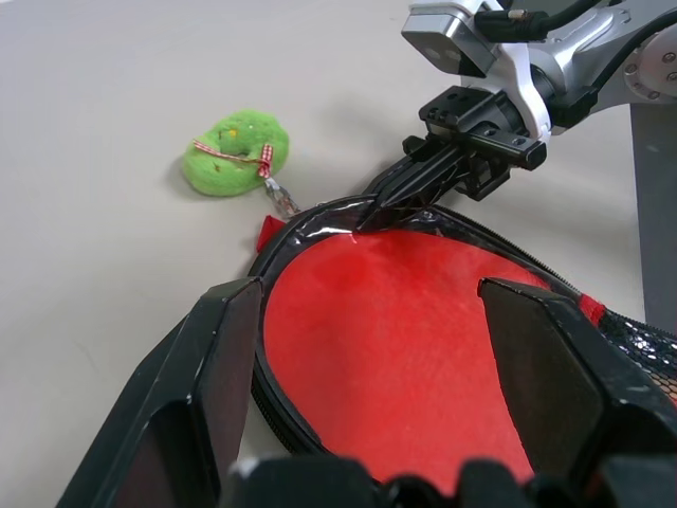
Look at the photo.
[request] Tell me the distance from the viewpoint to point 278,257. Give it in cm.
[reply] Point 278,257 sits about 21.6 cm away.
[request] Is point 319,108 or is the paddle at pixel 412,348 the farther one from the camera?
[reply] Probably point 319,108.
[request] What distance is point 297,176 from the camera at? Give it in cm.
[reply] That's 28.8 cm.
[request] does the camera sit more than 40 cm from point 278,452
Answer yes or no.
[reply] no
[request] What's farther from the viewpoint: point 185,149 or point 526,346?
[reply] Point 185,149 lies farther out.
